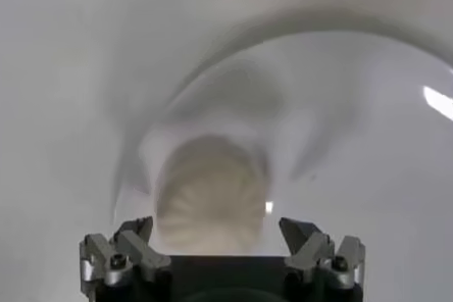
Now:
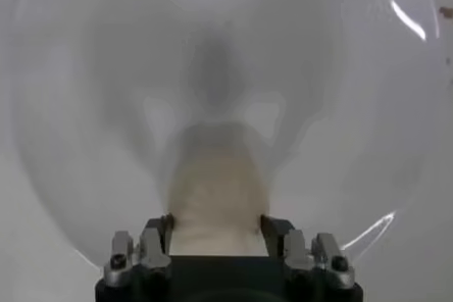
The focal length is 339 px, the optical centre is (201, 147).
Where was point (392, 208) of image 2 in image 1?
out of view
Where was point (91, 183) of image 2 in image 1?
out of view
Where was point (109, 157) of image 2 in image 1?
hidden
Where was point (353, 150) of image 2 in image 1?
[429, 295]
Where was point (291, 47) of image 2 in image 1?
[369, 196]
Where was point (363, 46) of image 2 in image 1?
[442, 197]
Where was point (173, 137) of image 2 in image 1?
hidden
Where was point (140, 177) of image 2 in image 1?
out of view
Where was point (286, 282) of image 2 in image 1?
on the gripper
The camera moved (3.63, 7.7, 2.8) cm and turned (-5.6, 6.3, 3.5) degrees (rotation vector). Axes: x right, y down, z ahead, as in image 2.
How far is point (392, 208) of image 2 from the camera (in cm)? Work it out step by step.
Match in image 1: out of view, so can't triangulate
Estimated depth ≈ 28.1 cm
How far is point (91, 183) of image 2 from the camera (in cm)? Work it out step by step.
Match in image 1: out of view, so can't triangulate
Estimated depth ≈ 24.5 cm
